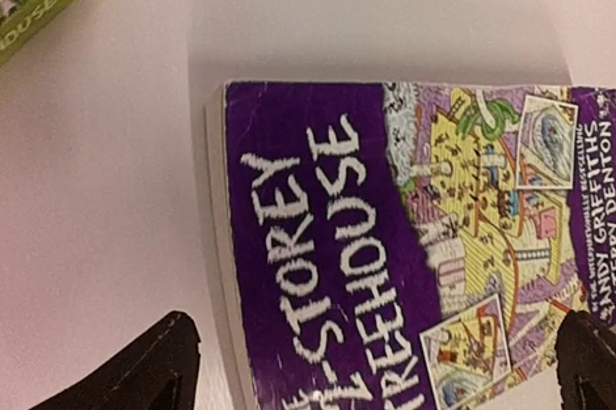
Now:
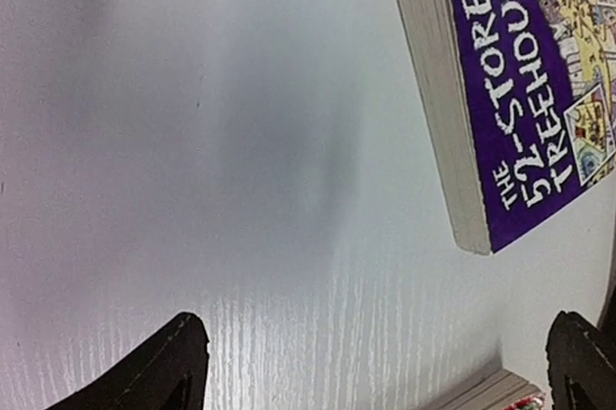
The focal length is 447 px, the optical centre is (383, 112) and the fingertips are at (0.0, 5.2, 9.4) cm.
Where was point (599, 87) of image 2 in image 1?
[495, 297]
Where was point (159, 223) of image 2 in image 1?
out of view
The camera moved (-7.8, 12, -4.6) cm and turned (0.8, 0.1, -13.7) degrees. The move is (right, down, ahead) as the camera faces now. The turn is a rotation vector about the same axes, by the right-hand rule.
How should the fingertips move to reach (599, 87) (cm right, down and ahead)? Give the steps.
Match in image 1: (495, 297)
Lens distortion: too large to triangulate
Estimated depth ~ 20.9 cm
Right of the camera ~ 11.0 cm
Down from the camera ~ -1.3 cm
Offset = (right, down, depth) - fingertips = (11.0, -1.3, 20.9) - (0.0, 5.2, 9.4) = (11.0, -6.5, 11.5) cm
Between the fingers? no
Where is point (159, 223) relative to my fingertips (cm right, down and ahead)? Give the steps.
Match in image 1: out of view, so can't triangulate
Estimated depth ~ 12.1 cm
Right of the camera ~ -6.8 cm
Down from the camera ~ 3.4 cm
Offset = (right, down, depth) - fingertips = (-6.8, 3.4, 12.1) - (0.0, 5.2, 9.4) = (-6.8, -1.8, 2.7) cm
Between the fingers? no
